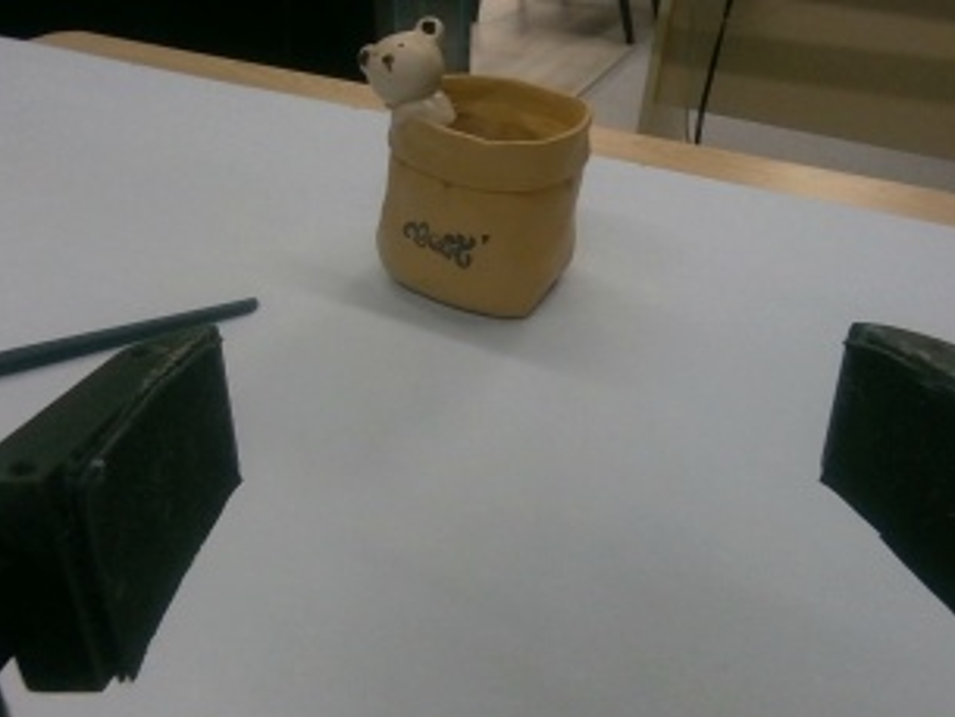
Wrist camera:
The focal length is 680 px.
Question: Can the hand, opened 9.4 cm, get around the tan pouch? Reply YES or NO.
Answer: YES

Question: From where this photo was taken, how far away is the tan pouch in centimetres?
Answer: 26.0

